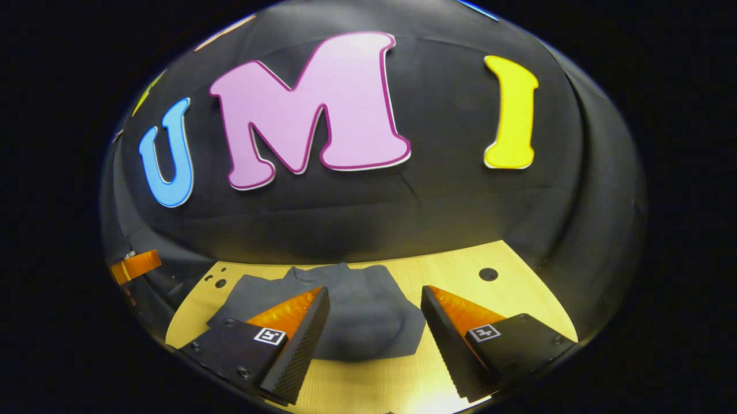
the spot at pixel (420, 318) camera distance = 29 cm
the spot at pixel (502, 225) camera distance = 43 cm
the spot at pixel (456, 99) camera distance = 23 cm
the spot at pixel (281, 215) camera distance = 37 cm
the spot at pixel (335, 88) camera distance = 22 cm
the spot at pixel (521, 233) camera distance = 44 cm
